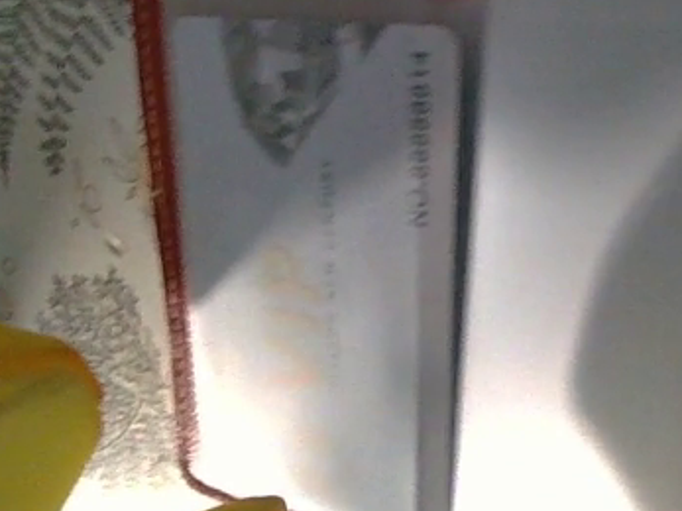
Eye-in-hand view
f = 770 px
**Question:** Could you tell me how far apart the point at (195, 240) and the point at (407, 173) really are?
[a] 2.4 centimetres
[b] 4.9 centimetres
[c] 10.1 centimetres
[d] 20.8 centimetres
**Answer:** [b]

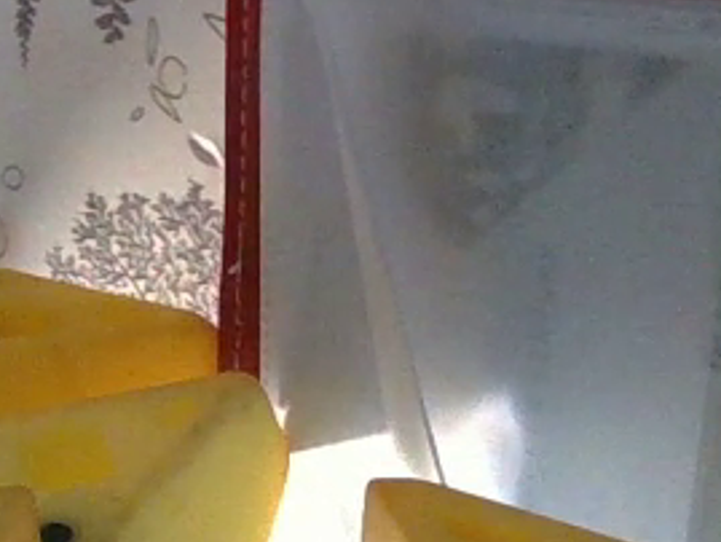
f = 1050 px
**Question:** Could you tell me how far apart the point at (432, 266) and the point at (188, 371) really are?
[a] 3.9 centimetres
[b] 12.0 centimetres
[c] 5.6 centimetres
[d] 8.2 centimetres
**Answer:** [a]

